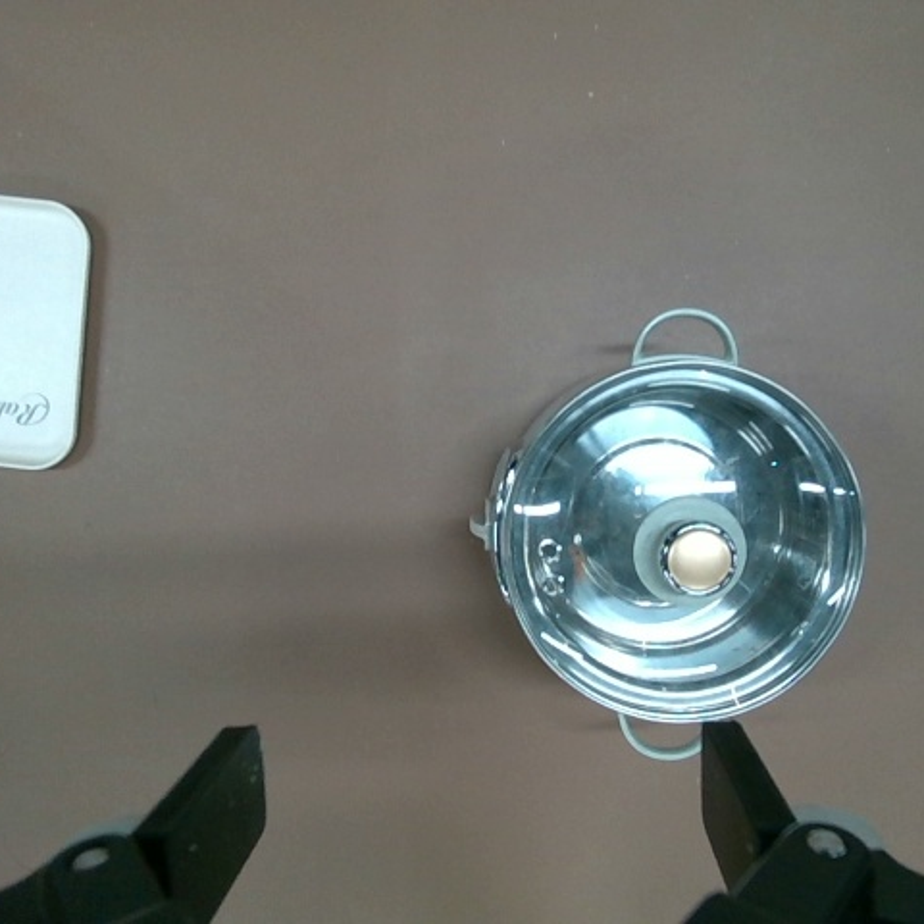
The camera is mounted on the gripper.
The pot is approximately 0.240 m in width.
